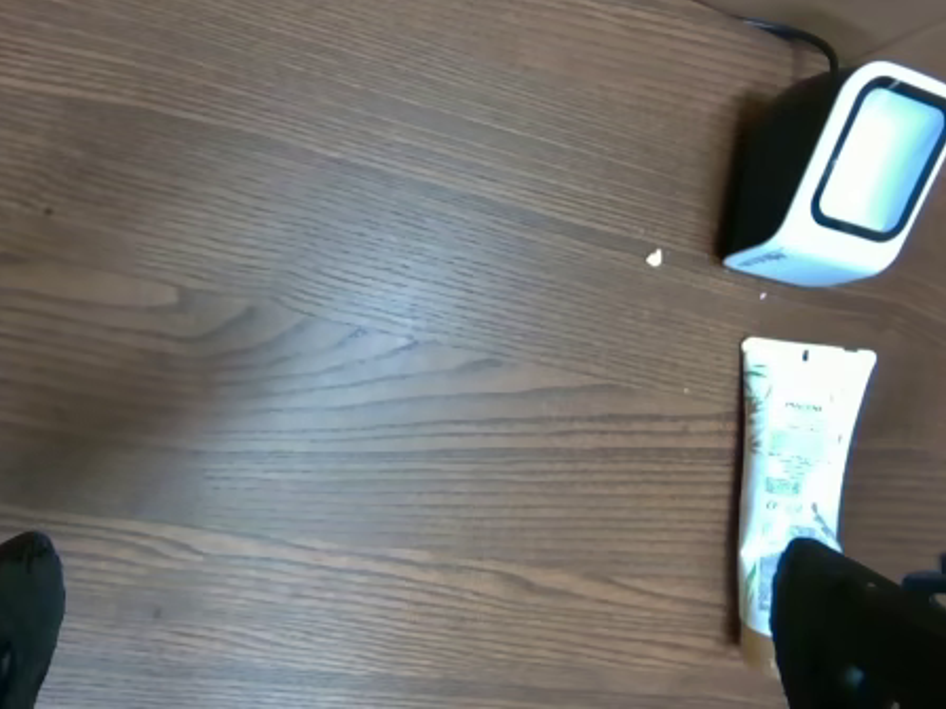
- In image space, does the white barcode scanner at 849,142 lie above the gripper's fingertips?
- Yes
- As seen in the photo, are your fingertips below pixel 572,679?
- No
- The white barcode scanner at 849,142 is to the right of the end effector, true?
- Yes
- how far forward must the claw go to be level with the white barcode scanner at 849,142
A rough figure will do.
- 32 cm
